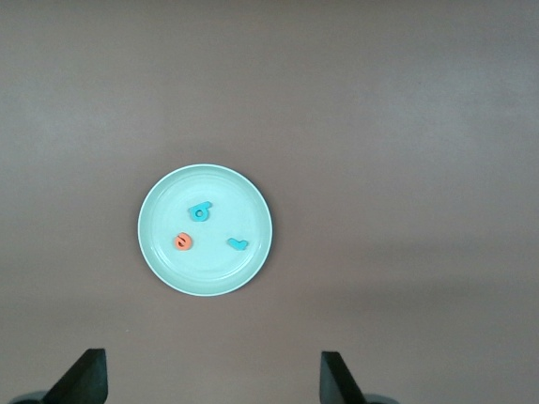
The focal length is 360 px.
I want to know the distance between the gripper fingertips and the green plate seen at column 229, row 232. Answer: about 0.397 m
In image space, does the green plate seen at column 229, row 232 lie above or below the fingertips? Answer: above
